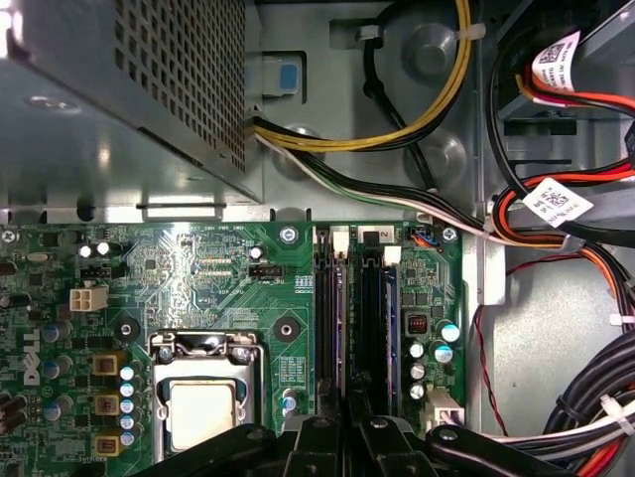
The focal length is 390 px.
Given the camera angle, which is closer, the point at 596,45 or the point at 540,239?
the point at 596,45

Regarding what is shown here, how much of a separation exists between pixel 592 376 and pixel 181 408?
162mm

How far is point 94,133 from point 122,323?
13.7 centimetres

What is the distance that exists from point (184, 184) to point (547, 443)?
0.477 feet

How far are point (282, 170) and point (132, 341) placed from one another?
10.6 cm

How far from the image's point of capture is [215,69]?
0.11 m

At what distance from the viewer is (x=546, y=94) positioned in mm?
124

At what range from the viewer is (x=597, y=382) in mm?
128

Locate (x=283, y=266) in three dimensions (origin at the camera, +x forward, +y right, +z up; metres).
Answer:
(0.180, -0.015, -0.010)

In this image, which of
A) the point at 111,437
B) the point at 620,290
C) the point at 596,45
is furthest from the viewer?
the point at 111,437

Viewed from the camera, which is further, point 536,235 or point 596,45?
point 536,235

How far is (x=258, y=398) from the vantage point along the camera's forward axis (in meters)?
0.18

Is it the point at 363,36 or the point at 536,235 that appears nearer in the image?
the point at 536,235

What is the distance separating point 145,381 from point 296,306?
77 mm

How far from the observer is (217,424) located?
174 mm

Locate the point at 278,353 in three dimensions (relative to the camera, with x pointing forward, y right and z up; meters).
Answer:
(0.179, -0.017, -0.050)

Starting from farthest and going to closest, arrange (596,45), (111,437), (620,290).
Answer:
(111,437), (620,290), (596,45)

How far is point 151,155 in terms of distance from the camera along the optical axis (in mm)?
86

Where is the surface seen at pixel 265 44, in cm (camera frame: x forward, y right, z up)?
(19.2, -2.5, 9.8)

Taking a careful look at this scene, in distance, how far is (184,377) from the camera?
0.579 ft

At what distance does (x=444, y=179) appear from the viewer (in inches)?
7.36

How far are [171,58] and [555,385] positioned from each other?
0.699 feet

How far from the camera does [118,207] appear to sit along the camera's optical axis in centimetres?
18.9
